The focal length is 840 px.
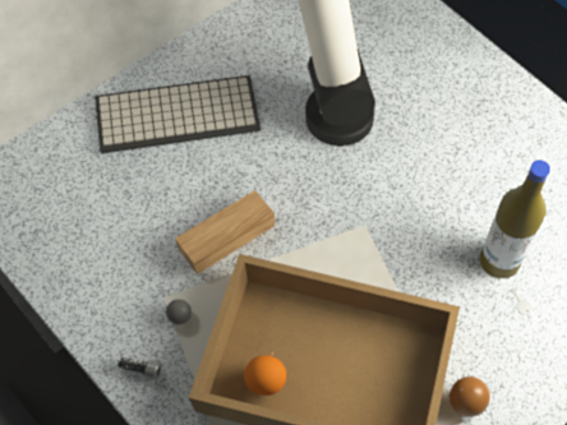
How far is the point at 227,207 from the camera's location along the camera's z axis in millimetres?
1496

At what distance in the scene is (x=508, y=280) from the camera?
57.35 inches

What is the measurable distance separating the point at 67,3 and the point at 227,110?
1.101 ft

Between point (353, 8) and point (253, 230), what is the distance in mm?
583

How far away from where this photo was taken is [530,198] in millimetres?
1262

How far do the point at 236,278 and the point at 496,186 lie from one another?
0.529 meters

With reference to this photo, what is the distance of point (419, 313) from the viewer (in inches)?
54.59

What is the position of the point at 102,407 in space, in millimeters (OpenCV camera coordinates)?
(-473, 512, 2213)

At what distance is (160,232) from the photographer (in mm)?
1527

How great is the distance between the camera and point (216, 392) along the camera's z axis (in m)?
1.369

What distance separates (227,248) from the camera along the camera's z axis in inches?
58.24

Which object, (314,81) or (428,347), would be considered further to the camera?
(314,81)

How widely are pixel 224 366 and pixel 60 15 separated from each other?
66.8 cm

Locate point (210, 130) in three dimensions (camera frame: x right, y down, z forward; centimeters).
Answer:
(-13.7, -15.3, 162.0)

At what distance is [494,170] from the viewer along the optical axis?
1574 millimetres

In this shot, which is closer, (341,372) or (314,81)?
(341,372)
